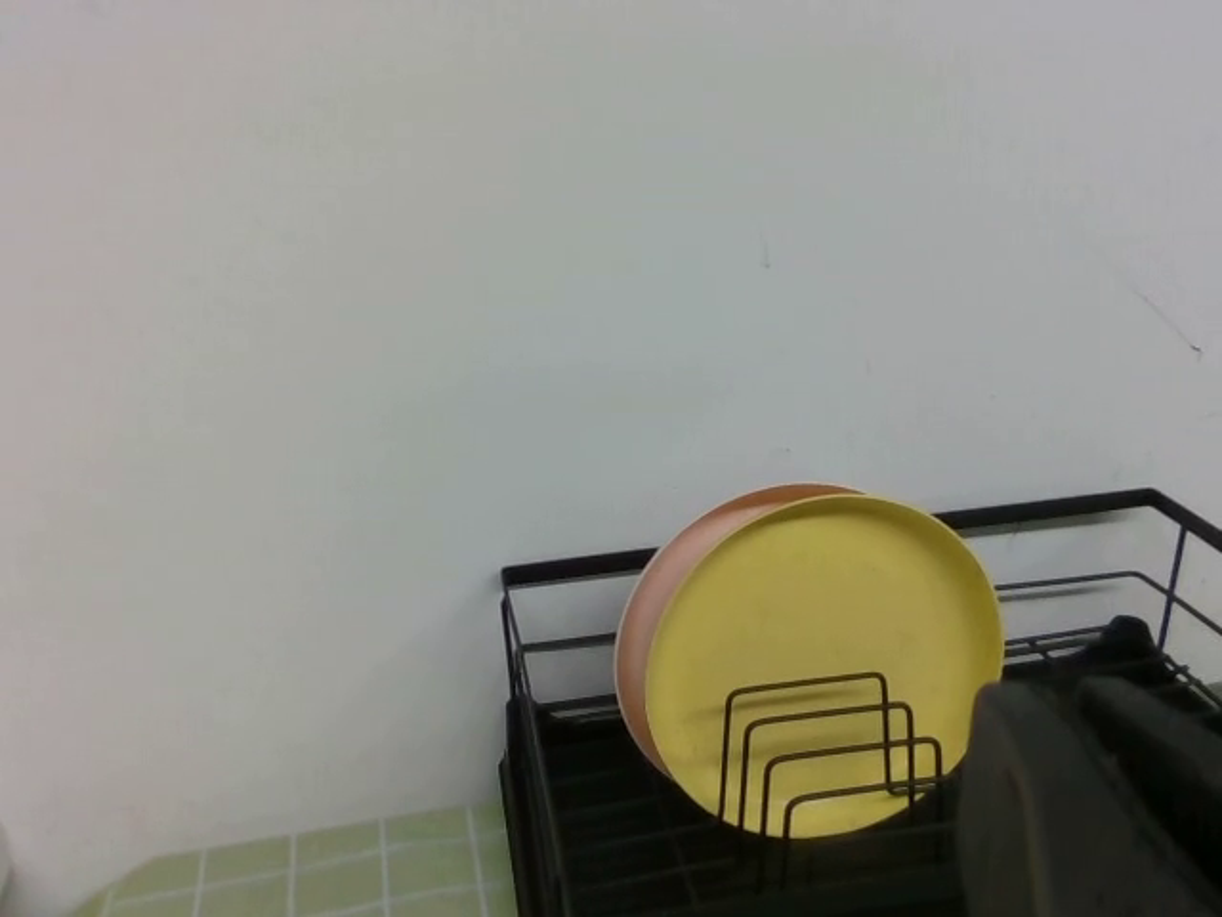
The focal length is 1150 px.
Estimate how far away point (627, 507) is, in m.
0.660
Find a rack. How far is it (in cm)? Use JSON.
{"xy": [608, 841], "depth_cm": 60.6}
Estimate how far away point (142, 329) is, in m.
0.576
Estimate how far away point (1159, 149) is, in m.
0.648
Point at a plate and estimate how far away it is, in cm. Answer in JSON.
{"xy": [846, 583], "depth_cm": 60.3}
